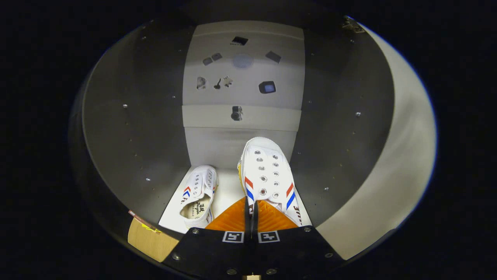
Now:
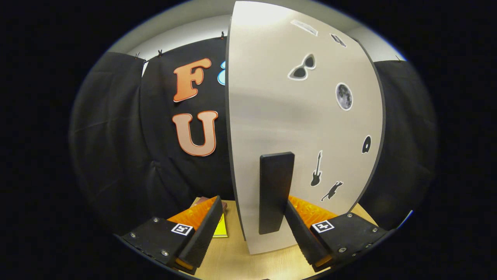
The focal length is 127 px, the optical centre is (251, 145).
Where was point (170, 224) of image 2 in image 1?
on the gripper
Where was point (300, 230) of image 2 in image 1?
on the gripper
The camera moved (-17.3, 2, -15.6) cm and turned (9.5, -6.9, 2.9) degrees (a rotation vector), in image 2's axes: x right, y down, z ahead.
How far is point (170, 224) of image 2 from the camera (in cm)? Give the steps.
Match in image 1: it moves with the camera, so can't triangulate
Estimated depth ~ 6.3 cm
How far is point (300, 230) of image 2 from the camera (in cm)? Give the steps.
Match in image 1: it moves with the camera, so can't triangulate
Estimated depth ~ 7.7 cm
